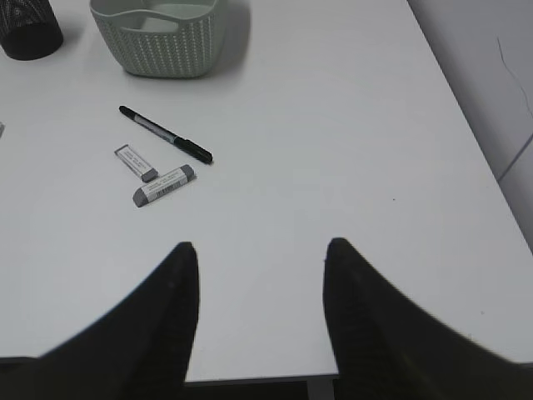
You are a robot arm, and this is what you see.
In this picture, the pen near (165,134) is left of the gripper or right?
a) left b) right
a
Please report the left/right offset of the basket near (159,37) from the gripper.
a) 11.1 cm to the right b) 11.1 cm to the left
b
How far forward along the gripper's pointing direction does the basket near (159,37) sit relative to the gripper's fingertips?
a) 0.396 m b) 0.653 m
a
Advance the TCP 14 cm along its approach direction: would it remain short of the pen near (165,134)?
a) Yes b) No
a
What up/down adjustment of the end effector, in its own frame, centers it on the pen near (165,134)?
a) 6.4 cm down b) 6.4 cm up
a
